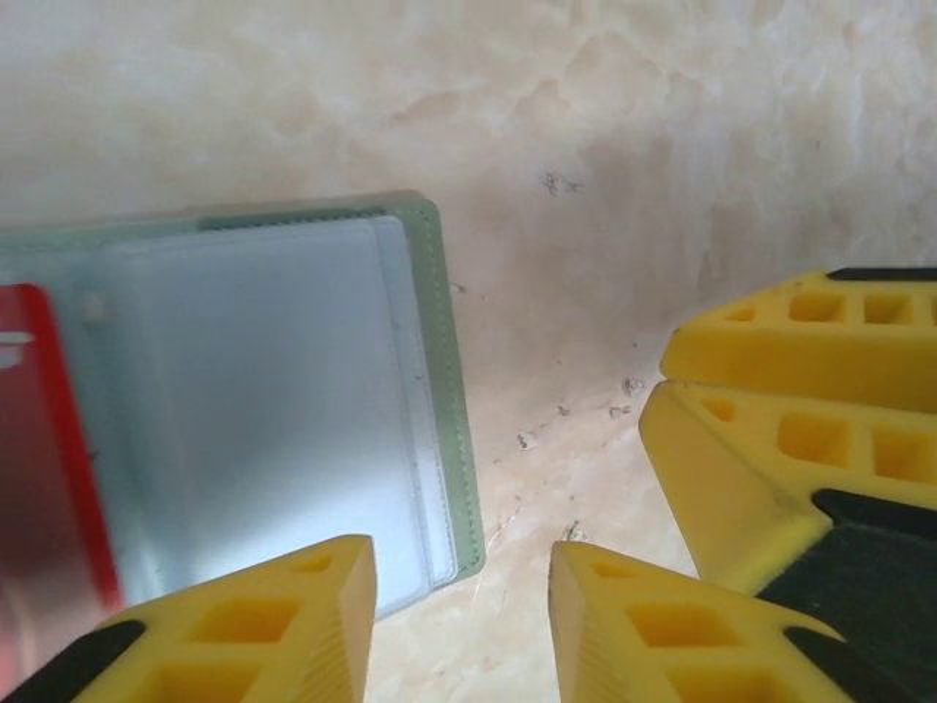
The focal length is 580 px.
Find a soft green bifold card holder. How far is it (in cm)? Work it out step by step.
Position in the image: (265, 369)
Edge pixels: (86, 434), (464, 400)
Apparent size = √((464 - 86)² + (434 - 400)²) = 380 px
True size ≈ 8.9 cm
Depth = focal length × true size / apparent size = 580 × 8.9 / 380 = 13.6 cm
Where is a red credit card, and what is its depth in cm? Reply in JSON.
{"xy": [56, 560], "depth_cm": 10.7}
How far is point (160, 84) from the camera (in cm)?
11.8
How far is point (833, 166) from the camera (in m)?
0.257
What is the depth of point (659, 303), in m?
0.201
